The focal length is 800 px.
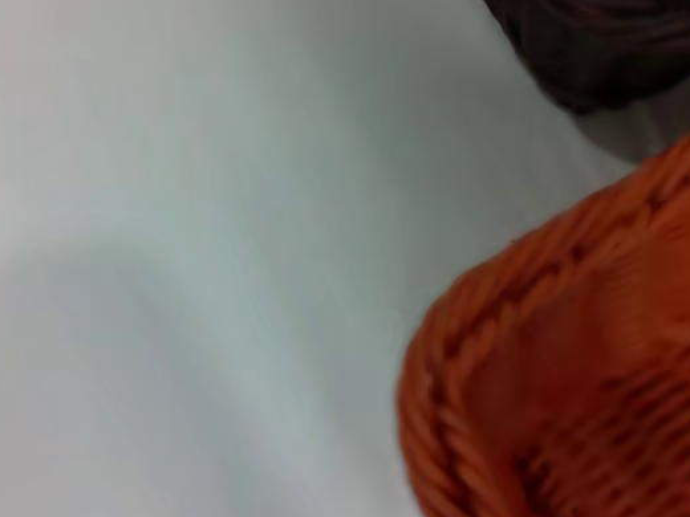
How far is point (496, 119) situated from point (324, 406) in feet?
0.394

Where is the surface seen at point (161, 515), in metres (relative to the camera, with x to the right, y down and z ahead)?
(-0.060, 0.084, 0.263)

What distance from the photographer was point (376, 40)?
0.988 ft

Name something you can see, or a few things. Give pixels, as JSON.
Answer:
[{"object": "brown basket", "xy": [611, 13]}]

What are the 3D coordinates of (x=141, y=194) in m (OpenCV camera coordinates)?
(-0.072, -0.023, 0.287)

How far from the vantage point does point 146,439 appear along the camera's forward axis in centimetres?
26.9

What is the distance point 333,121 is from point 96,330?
112 millimetres

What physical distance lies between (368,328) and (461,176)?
64 mm

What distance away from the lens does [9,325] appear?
27.9 cm

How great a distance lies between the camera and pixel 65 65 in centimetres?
30.2

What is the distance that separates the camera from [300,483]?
264mm

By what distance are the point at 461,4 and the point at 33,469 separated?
22.3cm

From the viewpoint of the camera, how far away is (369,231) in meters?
0.284

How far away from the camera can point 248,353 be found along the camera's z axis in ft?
0.897

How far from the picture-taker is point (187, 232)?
0.283 metres
